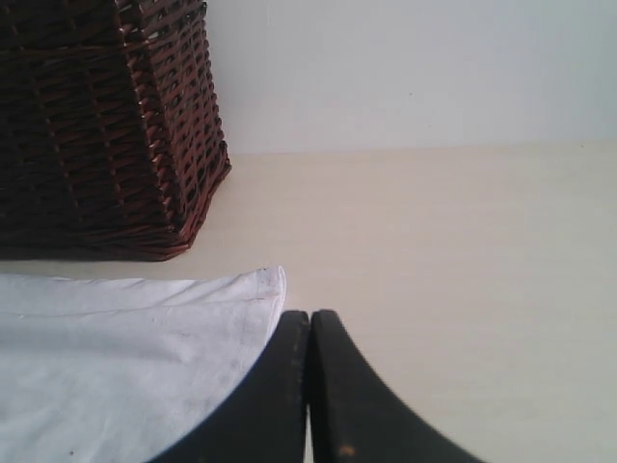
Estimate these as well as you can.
The camera depth at pixel (576, 281) is 40.6cm.
From the lens, pixel (254, 244) is about 47.3cm away.
Pixel (330, 123) is at a depth of 63.8cm.
The camera depth at pixel (295, 76) is 60.4cm.
Pixel (96, 328) and pixel (277, 21) differ in depth, and the closer of them is pixel (96, 328).
Relative to the camera, pixel (207, 77) sits at a depth of 52.6cm.
From pixel (330, 123) to pixel (96, 328) it is 39.0cm.
